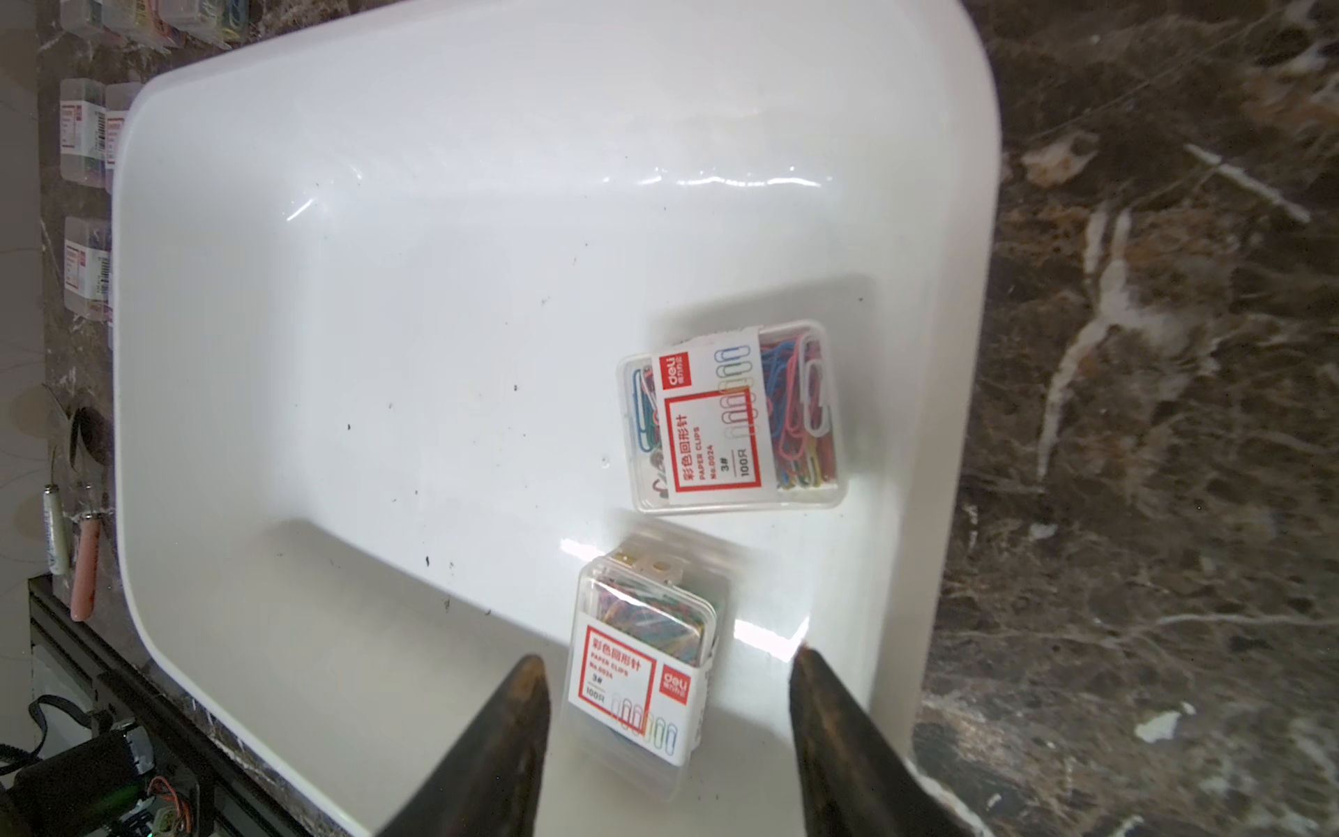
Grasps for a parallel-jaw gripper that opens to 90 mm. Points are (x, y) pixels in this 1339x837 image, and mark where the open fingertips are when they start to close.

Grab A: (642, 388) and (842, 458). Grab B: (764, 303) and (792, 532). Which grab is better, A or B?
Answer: B

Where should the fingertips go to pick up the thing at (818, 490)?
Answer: [[723, 306], [745, 533]]

